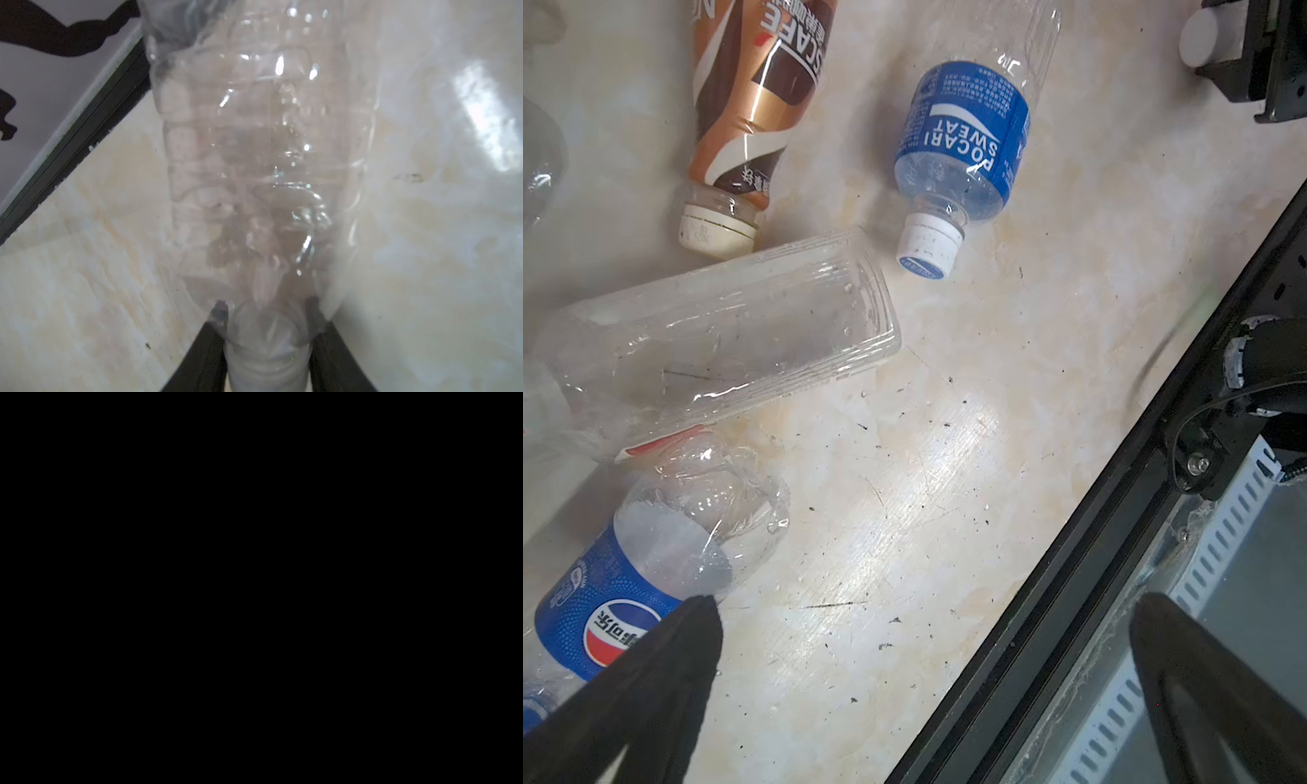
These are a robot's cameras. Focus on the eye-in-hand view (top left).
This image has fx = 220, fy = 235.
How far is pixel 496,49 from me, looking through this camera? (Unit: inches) 2.3 inches
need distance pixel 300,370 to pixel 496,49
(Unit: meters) 0.106 meters
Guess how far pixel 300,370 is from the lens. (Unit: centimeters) 7.3 centimeters
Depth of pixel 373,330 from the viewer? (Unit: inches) 3.5 inches
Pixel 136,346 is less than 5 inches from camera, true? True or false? False
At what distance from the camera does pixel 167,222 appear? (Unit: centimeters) 12.6 centimeters
